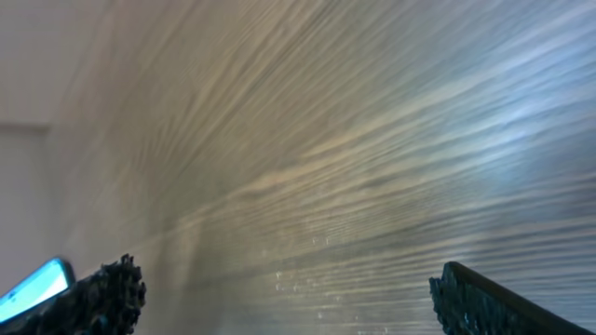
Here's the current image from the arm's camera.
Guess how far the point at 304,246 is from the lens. About 23.8 centimeters.
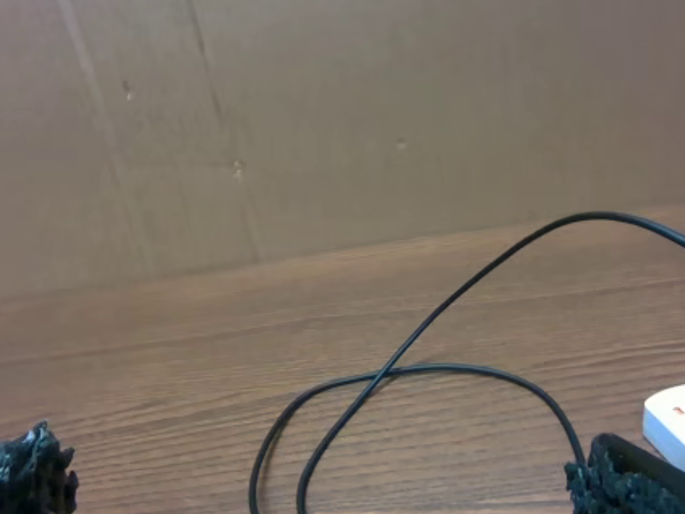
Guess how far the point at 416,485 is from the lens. About 31.0 centimeters.
